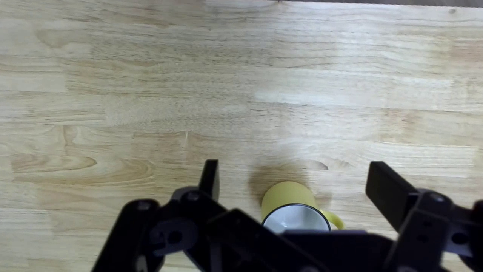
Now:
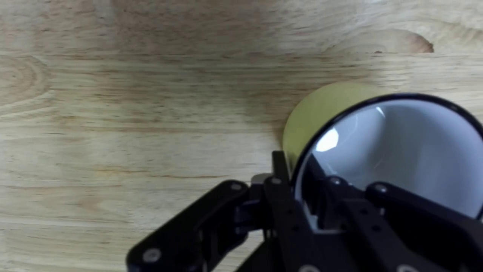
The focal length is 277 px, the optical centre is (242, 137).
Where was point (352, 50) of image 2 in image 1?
[292, 167]
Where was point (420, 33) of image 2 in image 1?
[321, 162]
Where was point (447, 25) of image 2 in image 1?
[333, 159]
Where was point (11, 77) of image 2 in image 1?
[136, 168]
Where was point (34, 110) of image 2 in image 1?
[143, 183]
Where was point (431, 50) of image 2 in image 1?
[327, 169]
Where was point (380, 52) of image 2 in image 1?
[305, 168]
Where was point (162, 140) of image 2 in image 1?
hidden
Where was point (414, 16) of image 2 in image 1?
[318, 155]
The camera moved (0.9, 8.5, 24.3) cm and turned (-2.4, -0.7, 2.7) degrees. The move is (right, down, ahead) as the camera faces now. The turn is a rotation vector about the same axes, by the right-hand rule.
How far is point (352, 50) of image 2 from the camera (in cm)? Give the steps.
In image 1: (292, 167)
Lens distortion: small
Corrected for the turn = (292, 167) rotated by (2.4, 0.7, -2.7) degrees = (296, 153)
Shift in y = 153 − 50 = 103 px
Pixels from centre = 153 − 137 = 16 px
Depth = (focal length × move down − pixels from centre × move ahead) / shift = (277 × 8.5 − 16 × 24.3) / 103 = (2354.5 − 388.8) / 103 = 1965.7 / 103 = 19.1 cm
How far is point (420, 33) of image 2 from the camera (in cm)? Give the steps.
In image 1: (321, 162)
Lens distortion: small
Corrected for the turn = (321, 162) rotated by (2.4, 0.7, -2.7) degrees = (325, 147)
Shift in y = 147 − 33 = 114 px
Pixels from centre = 147 − 137 = 10 px
Depth = (focal length × move down − pixels from centre × move ahead) / shift = (277 × 8.5 − 10 × 24.3) / 114 = (2354.5 − 243) / 114 = 2111.5 / 114 = 18.5 cm
